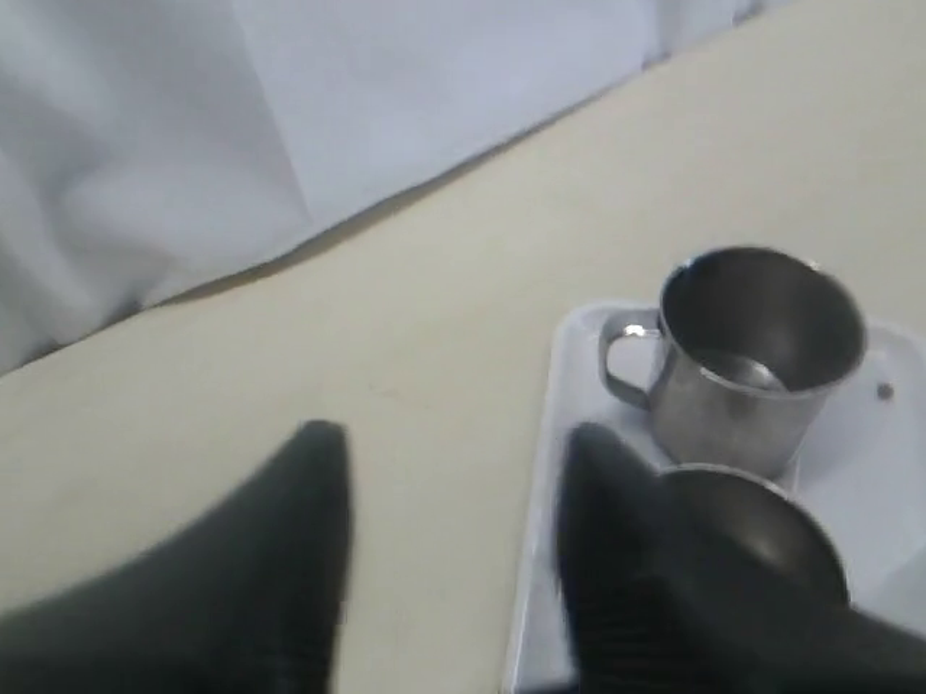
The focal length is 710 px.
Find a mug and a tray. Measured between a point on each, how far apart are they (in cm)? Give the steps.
Mug: pixel (760, 333), depth ≈ 36.1 cm
Tray: pixel (857, 476), depth ≈ 34.4 cm
Gap in the image plane ≈ 7.8 cm
Depth gap = 36.1 − 34.4 = 1.7 cm
Total distance = √(gap in the image plane² + depth gap²) = √(7.8² + 1.7²) = 8.0 cm
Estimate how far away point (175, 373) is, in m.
0.458
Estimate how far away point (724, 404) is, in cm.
30.6
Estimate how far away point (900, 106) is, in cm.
52.8
